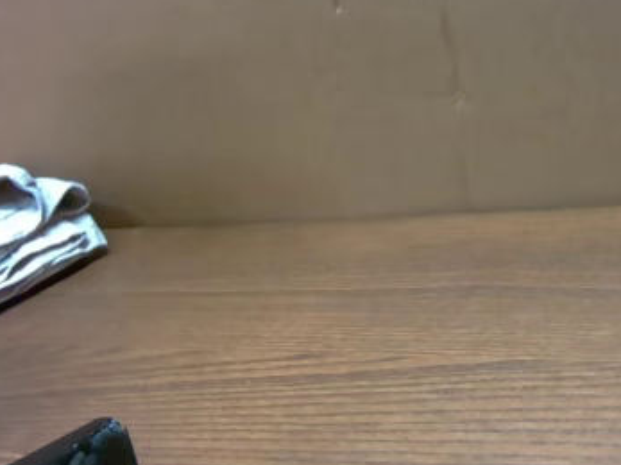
Relative to the camera, the spot at x=179, y=0 sits at a depth of 24.5 inches.
Checking the spot at x=544, y=315 against the spot at x=552, y=437, the farther from the camera turns out to be the spot at x=544, y=315.
The spot at x=544, y=315 and the spot at x=238, y=143 are 16.0 inches apart.
